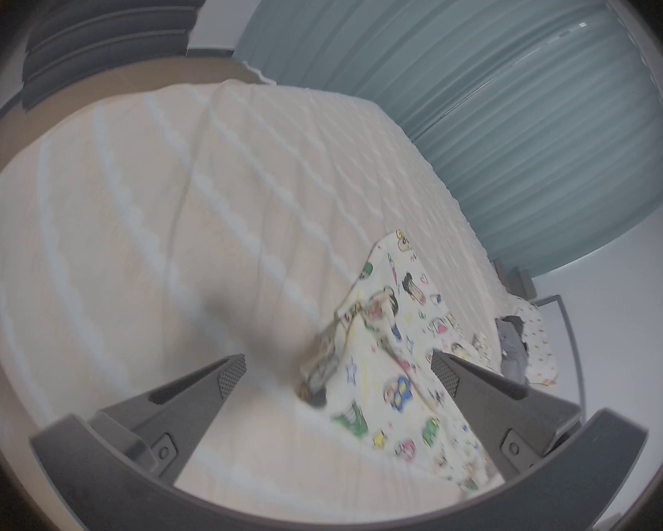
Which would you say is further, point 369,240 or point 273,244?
point 369,240

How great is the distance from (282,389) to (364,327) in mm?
108

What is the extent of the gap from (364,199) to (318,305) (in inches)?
8.73

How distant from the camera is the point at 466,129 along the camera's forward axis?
35.36 inches

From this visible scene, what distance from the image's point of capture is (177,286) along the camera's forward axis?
123 mm

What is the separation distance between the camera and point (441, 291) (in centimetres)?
39.0

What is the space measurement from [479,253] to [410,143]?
0.735 m

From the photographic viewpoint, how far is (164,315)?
0.110m

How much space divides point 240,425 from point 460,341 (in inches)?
16.37

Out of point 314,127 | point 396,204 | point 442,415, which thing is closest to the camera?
point 442,415

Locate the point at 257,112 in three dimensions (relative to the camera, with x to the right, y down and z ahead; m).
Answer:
(-0.126, -0.256, 0.259)

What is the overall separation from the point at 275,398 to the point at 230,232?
0.150 meters

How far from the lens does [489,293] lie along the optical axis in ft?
2.354

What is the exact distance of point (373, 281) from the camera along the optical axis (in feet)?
0.821

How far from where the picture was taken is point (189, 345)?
0.114 m

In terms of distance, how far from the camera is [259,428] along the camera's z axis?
0.382 feet

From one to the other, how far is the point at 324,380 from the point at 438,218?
63.0 centimetres

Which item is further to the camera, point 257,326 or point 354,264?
point 354,264

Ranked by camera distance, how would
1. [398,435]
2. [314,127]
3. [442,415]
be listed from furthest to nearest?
[314,127], [442,415], [398,435]

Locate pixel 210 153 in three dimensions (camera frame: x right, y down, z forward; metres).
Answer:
(-0.141, -0.127, 0.180)

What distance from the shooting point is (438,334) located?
0.309 metres

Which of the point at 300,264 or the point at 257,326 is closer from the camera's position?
the point at 257,326

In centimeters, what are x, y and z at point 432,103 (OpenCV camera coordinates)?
(63.0, -102.0, 88.7)
